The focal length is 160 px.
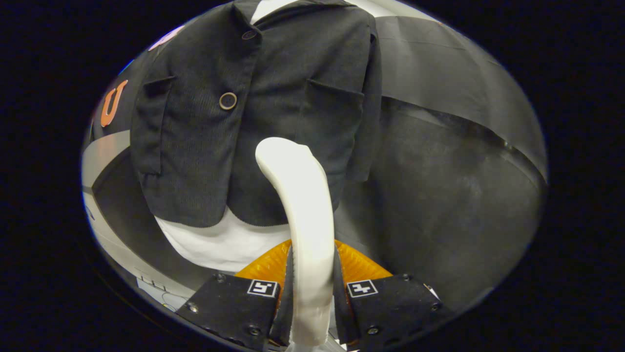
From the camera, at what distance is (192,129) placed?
106mm

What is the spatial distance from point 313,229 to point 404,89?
51.0 cm

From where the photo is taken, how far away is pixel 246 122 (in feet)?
0.440

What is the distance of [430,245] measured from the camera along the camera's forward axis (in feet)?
1.102

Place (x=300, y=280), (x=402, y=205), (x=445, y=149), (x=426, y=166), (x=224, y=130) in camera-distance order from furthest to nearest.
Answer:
(x=402, y=205)
(x=426, y=166)
(x=445, y=149)
(x=224, y=130)
(x=300, y=280)

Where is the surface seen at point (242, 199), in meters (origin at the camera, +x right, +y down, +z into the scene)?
(-0.084, 0.027, 0.164)

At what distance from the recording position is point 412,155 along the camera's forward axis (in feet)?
1.278

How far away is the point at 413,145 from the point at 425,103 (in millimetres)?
155

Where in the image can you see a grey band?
(439, 83)

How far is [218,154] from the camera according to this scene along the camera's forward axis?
13.1cm

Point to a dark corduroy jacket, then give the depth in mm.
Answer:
[254, 112], 130 mm

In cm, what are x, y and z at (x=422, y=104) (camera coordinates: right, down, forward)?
(30.1, -24.1, 32.2)

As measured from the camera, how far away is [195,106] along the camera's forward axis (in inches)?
3.70

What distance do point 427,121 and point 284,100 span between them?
401mm

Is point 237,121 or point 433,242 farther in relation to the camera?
point 433,242

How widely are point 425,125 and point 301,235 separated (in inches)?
17.60

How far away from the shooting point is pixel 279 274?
0.252 ft

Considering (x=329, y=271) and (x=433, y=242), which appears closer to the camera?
(x=329, y=271)

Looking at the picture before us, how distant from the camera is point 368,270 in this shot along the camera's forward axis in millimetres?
78

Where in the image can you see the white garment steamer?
(300, 205)
